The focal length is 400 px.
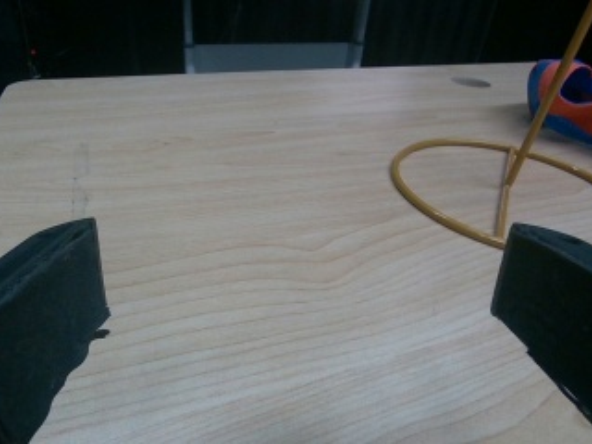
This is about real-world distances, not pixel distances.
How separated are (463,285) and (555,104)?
26.6cm

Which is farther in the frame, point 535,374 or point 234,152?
point 234,152

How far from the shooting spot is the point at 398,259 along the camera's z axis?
0.719 feet

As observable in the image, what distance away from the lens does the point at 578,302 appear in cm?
7.7

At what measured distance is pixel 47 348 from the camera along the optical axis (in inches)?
2.57

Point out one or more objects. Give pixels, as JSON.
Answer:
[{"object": "wire stand", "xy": [505, 202]}]

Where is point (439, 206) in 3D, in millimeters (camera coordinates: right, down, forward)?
(92, -10, 269)

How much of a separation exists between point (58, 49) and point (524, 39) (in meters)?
1.77

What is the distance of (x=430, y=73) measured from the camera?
1.881 feet

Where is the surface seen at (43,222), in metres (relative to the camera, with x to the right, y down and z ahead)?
(-0.143, 0.001, 0.215)

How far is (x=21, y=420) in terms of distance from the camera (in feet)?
0.19

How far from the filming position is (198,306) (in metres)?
0.18

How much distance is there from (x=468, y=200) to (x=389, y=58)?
2329mm

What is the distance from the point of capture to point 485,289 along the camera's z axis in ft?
0.68

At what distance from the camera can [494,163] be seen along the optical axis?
1.102 feet

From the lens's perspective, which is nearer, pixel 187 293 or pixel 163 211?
pixel 187 293

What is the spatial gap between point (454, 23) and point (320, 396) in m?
2.69

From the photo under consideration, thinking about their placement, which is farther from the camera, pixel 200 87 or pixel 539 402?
pixel 200 87
